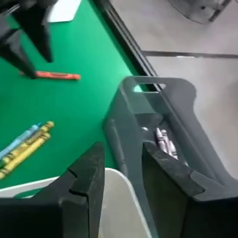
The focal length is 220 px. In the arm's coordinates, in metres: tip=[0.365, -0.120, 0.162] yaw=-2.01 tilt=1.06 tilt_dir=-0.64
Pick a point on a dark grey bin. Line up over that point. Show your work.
Dark grey bin: pixel (174, 145)
Spot straight below the gripper: (65, 223)
Gap right in the image ≈ 0.162 m
Gap up in the image ≈ 0.127 m
Image right, in the arm's axes = (cos(yaw), sin(yaw)) = (cos(-2.01), sin(-2.01)) = (-0.425, -0.905)
Image up, in the arm's axes = (-sin(yaw), cos(yaw)) = (0.905, -0.425)
Move = gap right × image right + gap up × image up = 0.162 × (-0.425, -0.905) + 0.127 × (0.905, -0.425) = (0.046, -0.201) m
Target = tip + move = (0.365, -0.120) + (0.046, -0.201) = (0.411, -0.321) m
Distance to move = √(0.046² + (-0.201)²) = 0.206 m
Lined up already (within 0.02 m)? 0.206 ≥ 0.02, so no
